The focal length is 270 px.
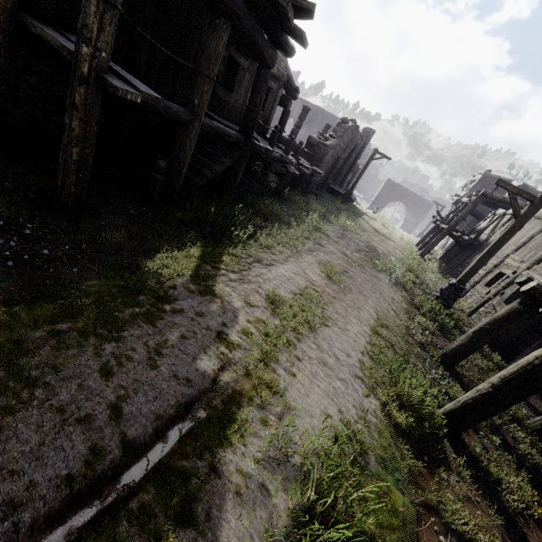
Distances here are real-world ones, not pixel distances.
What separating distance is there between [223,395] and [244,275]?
8.78 feet

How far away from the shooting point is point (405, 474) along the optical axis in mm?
3570

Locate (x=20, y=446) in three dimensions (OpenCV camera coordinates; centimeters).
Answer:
(-191, 134, 207)

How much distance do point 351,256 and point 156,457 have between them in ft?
29.8

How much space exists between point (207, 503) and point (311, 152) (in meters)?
14.7

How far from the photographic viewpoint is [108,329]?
312cm

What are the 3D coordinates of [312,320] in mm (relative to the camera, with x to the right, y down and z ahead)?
(831, 982, 5371)

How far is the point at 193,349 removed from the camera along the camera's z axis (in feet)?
11.6

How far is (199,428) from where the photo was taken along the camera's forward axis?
274 cm

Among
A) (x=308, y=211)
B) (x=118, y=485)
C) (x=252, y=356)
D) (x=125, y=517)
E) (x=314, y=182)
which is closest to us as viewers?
(x=125, y=517)

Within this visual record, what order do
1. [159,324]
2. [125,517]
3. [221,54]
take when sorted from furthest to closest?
1. [221,54]
2. [159,324]
3. [125,517]

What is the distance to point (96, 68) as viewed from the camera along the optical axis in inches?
157

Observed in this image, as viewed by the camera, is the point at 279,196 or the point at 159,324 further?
the point at 279,196

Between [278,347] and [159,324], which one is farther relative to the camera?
[278,347]

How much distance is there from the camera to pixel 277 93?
12.0m

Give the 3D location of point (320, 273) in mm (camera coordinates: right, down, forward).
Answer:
(1385, 83, 7578)

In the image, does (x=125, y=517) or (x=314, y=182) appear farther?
(x=314, y=182)

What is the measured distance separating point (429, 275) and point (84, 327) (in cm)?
1586

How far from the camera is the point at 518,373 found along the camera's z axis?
4.22 metres

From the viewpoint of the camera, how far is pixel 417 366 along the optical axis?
20.5ft

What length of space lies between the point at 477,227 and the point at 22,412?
86.1ft

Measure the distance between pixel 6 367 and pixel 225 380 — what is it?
2.11m

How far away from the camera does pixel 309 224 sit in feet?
38.1
